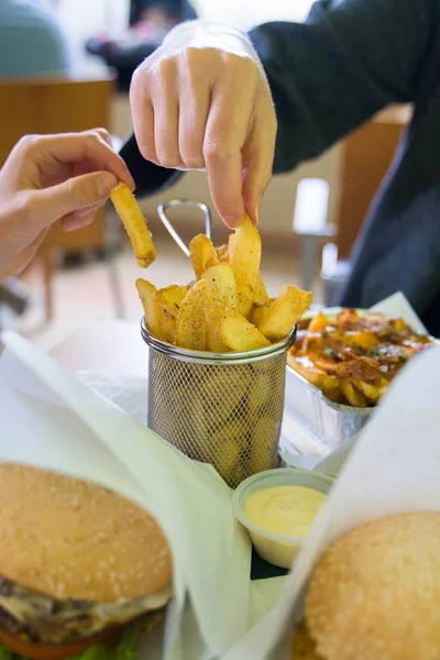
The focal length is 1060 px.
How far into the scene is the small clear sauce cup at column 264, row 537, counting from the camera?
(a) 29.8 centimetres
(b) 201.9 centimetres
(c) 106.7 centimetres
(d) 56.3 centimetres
(d) 56.3 centimetres
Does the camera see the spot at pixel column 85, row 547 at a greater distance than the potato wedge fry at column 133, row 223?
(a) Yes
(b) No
(b) No
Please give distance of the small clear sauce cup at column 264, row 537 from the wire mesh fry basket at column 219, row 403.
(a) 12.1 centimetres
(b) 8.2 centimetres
(b) 8.2 centimetres
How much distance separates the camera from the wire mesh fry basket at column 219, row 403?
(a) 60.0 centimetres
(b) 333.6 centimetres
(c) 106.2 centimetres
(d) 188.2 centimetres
(a) 60.0 centimetres
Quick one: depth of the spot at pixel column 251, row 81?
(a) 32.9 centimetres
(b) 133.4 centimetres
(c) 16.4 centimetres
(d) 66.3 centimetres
(d) 66.3 centimetres
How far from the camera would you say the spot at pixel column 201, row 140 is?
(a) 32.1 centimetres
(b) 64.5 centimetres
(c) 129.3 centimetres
(b) 64.5 centimetres
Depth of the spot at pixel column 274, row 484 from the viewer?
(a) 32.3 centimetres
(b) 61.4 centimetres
(b) 61.4 centimetres
